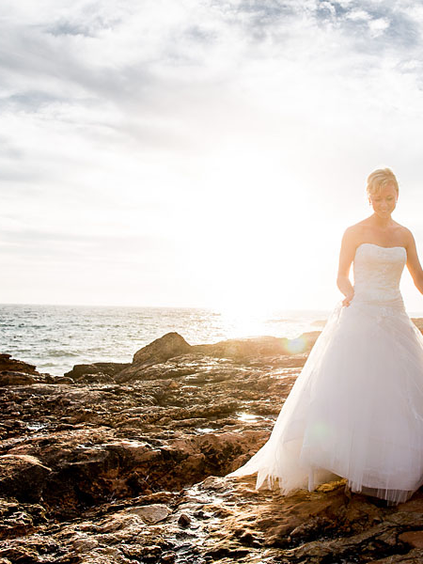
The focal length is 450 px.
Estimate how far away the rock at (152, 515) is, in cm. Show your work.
Endpoints: (131, 513), (170, 509)
Actual size ~ 29.5 cm
Apparent size = sqrt((170 - 131)**2 + (513 - 509)**2) = 39 px
Depth = focal length * actual size / apparent size = 450 * 29.5 / 39 = 340.4 cm
